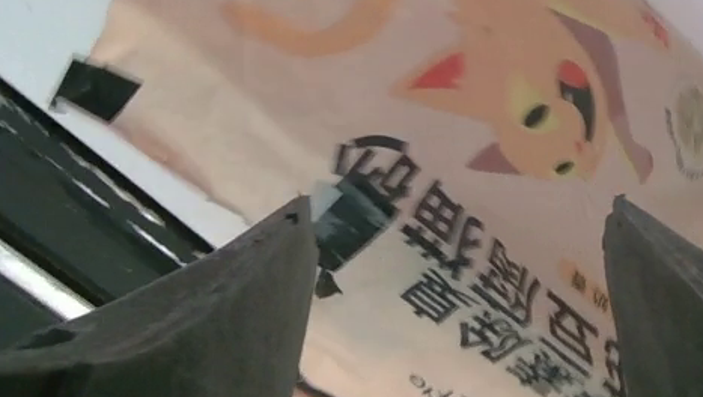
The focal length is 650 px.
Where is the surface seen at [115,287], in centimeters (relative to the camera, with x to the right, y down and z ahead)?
(-10.6, 4.0, 32.8)

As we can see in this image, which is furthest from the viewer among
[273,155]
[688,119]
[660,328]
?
[688,119]

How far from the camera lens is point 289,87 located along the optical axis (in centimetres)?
21.0

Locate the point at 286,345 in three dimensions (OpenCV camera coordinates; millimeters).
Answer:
(-11, 27, 129)

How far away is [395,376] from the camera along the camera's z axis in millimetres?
261

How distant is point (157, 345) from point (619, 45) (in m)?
0.245

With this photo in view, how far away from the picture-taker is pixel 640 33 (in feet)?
0.900

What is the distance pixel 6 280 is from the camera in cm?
32.1

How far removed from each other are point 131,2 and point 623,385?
0.209m

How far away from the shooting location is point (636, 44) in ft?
0.887

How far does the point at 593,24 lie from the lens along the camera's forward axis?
25.9 centimetres

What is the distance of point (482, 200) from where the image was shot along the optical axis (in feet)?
0.736

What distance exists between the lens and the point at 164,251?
0.329 meters

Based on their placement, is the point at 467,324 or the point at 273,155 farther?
the point at 467,324

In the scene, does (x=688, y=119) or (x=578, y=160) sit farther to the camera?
(x=688, y=119)

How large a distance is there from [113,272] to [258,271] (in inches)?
9.38

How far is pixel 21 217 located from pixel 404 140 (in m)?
0.196
